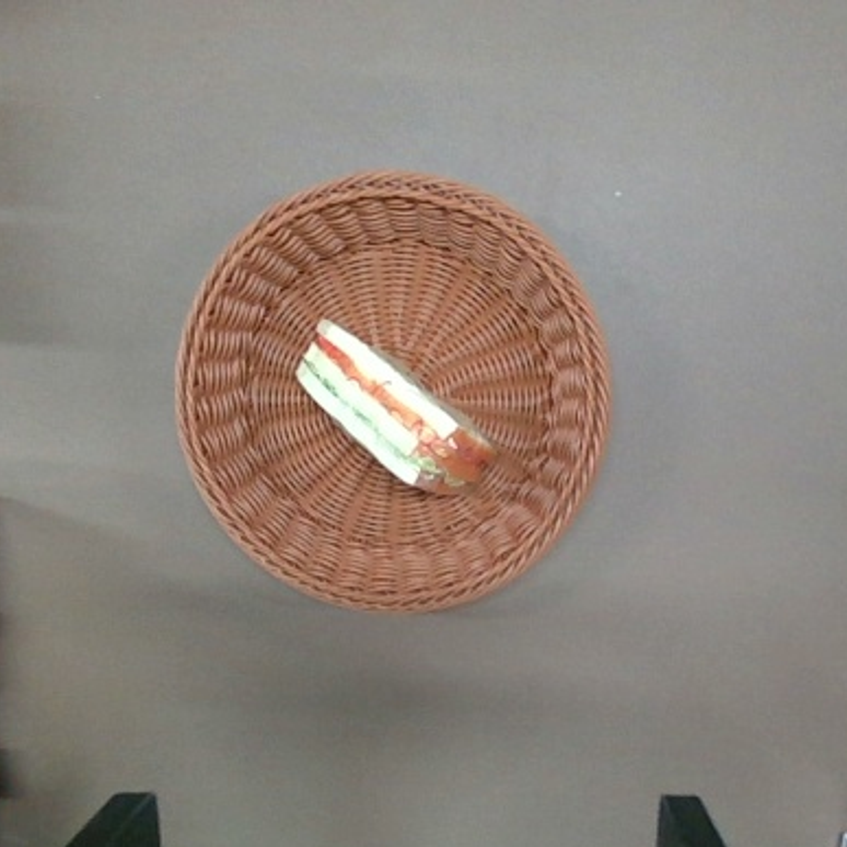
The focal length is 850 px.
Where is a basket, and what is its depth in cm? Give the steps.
Location: (244, 469)
Edge pixels: (237, 237), (548, 548)
Apparent span = √((548 - 237)² + (548 - 237)²) = 440 px
Actual span ≈ 29.2 cm
Depth = focal length × actual span / apparent span = 850 × 29.2 / 440 = 56.4 cm
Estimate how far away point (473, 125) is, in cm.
58.9
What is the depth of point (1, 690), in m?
0.662
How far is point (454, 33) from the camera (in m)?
0.577
